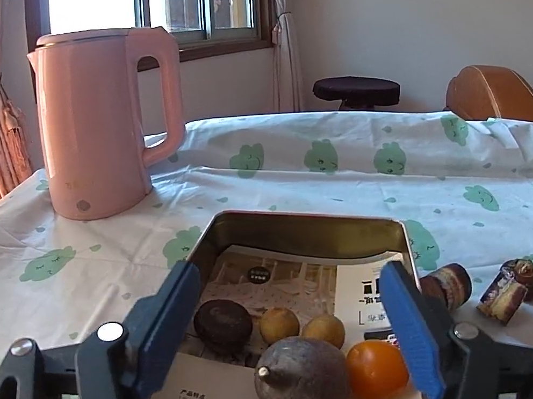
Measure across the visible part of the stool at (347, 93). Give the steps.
Physical size ≈ 57.0 cm
Edges: (312, 93), (400, 93)
Size in pixels = 400 − 312 = 88 px
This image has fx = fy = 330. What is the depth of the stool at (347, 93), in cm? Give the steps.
Distance = focal length × physical size / size in pixels = 330 × 57.0 / 88 = 213.8 cm
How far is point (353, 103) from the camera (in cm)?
204.2
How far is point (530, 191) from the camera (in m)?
0.353
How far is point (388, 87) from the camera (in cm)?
199.8
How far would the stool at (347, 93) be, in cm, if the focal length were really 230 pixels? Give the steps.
Distance = focal length × physical size / size in pixels = 230 × 57.0 / 88 = 149.0 cm
